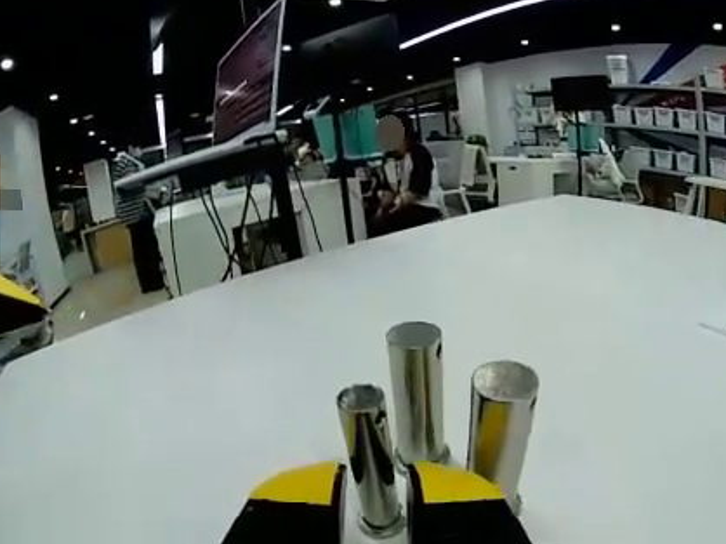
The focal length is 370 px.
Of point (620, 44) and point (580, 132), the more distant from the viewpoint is point (620, 44).
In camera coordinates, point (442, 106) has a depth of 5.6 meters.
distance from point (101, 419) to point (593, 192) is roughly 4.0 meters
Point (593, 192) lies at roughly 3.1 meters from the camera.
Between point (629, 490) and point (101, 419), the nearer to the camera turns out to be point (629, 490).
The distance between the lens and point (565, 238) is 0.5 meters.
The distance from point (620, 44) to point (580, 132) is 2.5 meters.
